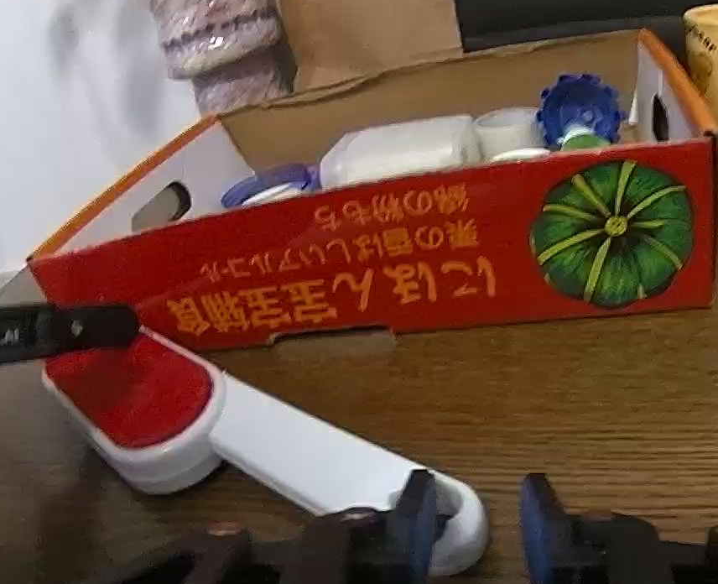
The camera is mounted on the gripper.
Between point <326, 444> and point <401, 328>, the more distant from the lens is point <401, 328>.
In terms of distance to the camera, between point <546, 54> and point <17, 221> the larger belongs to point <17, 221>.
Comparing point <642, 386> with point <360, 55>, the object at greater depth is point <360, 55>.
